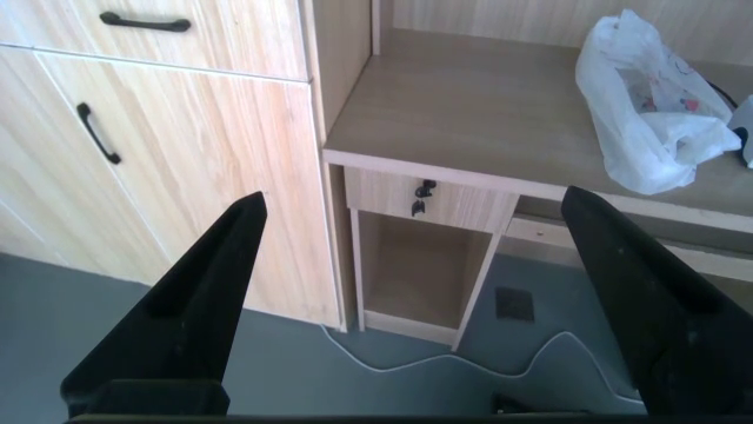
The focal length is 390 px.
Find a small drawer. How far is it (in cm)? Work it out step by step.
Location: (461, 206)
Edges: (346, 186), (509, 215)
Span in the image = √((509 - 346)² + (215 - 186)²) = 166 px
Actual span ≈ 28.6 cm
Depth = focal length × actual span / span in the image = 390 × 28.6 / 166 = 67.2 cm
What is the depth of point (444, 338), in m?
1.101
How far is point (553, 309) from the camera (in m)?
1.193
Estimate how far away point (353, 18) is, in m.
0.652
